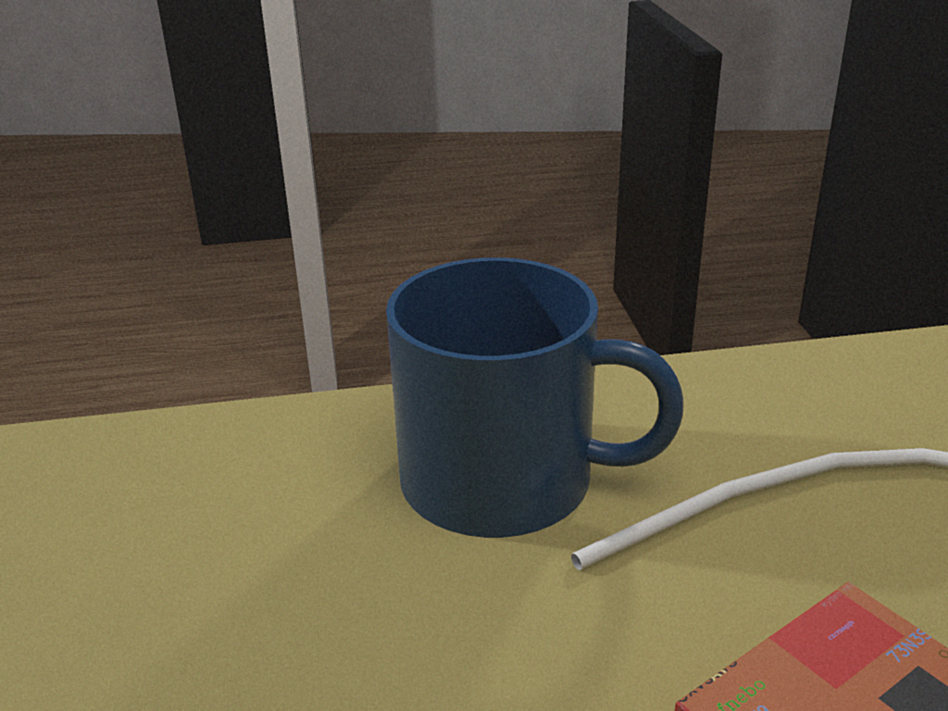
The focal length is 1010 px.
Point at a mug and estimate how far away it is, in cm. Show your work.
Position in the image: (509, 409)
Endpoints: (394, 405), (679, 382)
Size in pixels = √((679 - 394)² + (405 - 382)²) = 286 px
True size ≈ 11.3 cm
Distance from the camera = focal length · true size / size in pixels = 1010 · 11.3 / 286 = 39.9 cm
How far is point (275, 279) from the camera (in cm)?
223.8
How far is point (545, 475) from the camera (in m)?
0.401
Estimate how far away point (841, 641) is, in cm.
32.4
